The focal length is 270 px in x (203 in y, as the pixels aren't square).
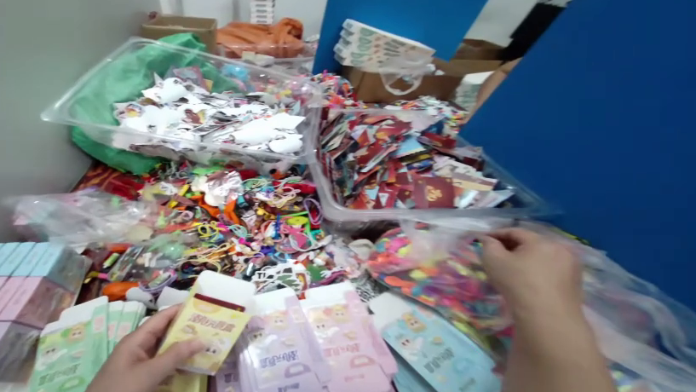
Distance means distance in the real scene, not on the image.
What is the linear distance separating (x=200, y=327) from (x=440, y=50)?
142.3cm

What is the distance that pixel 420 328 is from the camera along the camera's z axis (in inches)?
15.49

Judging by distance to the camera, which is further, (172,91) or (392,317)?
(172,91)

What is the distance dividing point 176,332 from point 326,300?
0.208 metres

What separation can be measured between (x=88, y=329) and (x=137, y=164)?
1.376 feet

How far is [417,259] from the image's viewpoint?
395mm

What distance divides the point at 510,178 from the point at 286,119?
0.424 metres

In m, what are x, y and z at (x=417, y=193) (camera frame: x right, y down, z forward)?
(0.107, -0.006, 0.531)

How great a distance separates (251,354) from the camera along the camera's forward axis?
0.966ft

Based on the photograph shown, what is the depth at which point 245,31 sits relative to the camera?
52.39 inches

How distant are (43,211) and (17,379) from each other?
27.7 centimetres

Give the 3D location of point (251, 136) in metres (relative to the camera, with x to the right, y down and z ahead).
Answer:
(-0.177, -0.150, 0.471)

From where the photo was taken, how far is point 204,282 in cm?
24.9

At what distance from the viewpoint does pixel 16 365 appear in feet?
0.646

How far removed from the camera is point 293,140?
1.629ft

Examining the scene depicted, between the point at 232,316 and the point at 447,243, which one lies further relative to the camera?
the point at 447,243

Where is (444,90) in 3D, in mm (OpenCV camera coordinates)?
(326, -526, 1173)

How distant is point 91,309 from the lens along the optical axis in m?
0.263

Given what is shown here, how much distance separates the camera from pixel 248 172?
20.07 inches

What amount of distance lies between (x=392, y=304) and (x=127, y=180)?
611mm

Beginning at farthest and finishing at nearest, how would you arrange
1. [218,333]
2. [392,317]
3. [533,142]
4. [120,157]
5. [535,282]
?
[533,142] → [120,157] → [392,317] → [535,282] → [218,333]

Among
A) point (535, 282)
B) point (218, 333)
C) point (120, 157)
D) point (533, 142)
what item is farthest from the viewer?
point (533, 142)

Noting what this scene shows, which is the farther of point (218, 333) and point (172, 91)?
point (172, 91)
